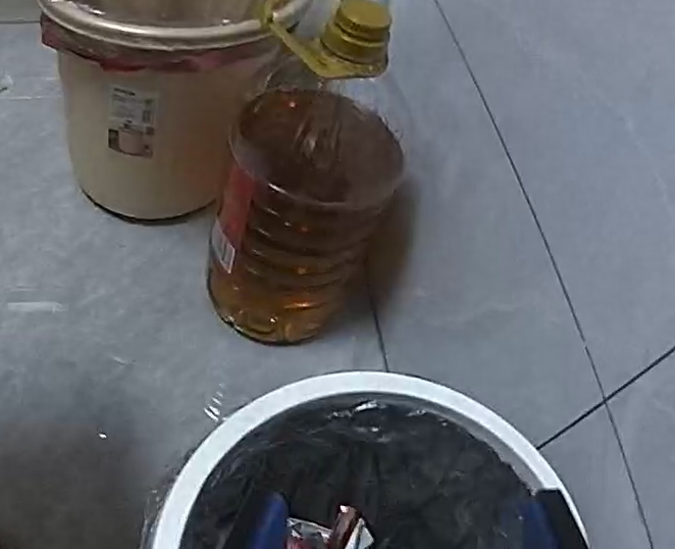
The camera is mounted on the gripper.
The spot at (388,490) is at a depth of 16.4 in.
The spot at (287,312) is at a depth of 24.2 in.
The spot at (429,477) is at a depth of 15.6 in.
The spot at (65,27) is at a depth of 18.5 in.
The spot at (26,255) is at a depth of 25.1 in.
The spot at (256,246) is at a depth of 21.6 in.
